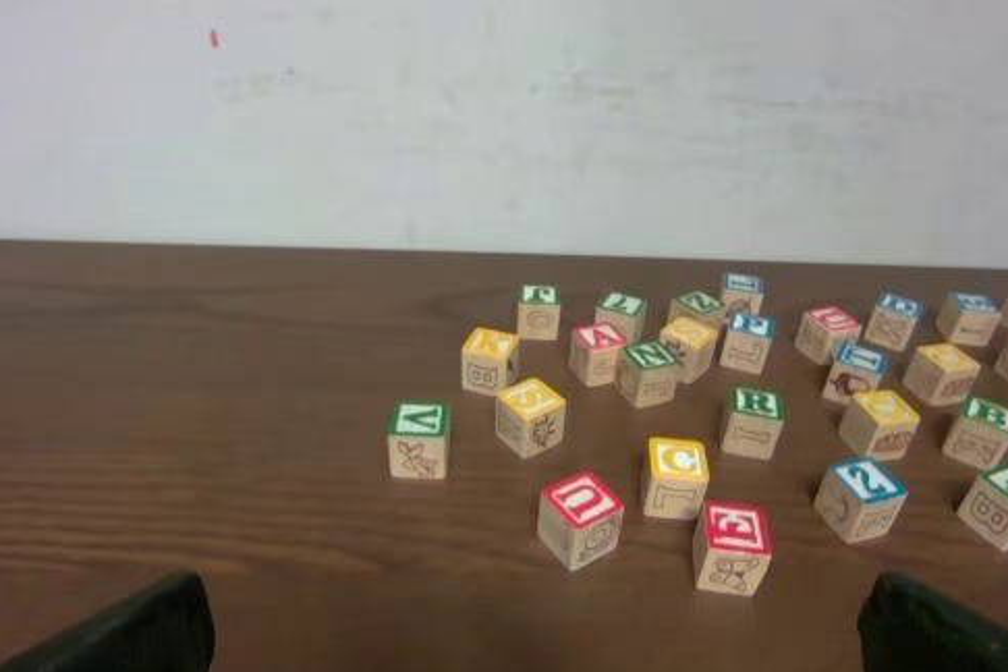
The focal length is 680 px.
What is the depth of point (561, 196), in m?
0.586
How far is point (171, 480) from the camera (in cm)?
36.0
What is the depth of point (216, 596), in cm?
30.4
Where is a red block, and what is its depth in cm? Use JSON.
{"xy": [735, 544], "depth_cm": 30.7}
